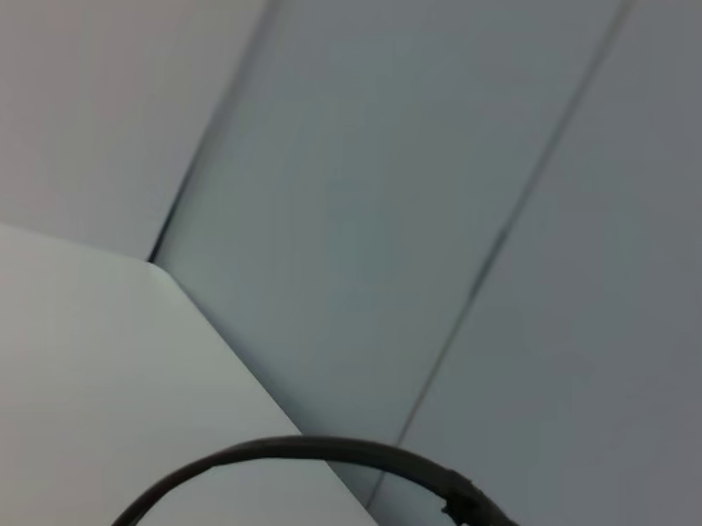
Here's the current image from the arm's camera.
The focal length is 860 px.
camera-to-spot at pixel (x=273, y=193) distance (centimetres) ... 73.7
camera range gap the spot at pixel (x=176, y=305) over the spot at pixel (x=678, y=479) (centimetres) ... 35.5
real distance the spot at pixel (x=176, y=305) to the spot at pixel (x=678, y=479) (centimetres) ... 47.6
